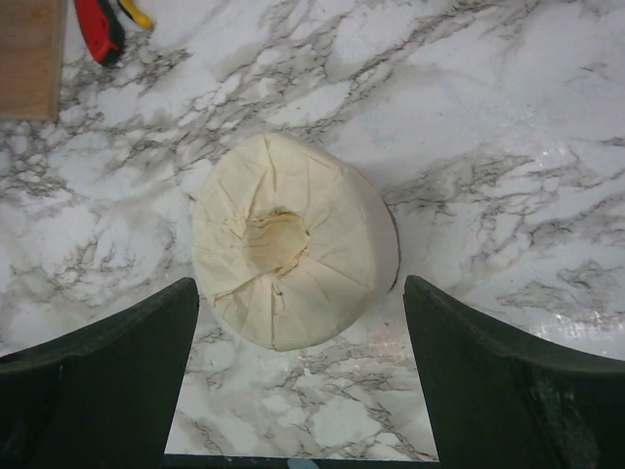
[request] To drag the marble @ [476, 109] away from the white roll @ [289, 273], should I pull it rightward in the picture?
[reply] Yes
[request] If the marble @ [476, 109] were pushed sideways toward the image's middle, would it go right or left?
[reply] Left
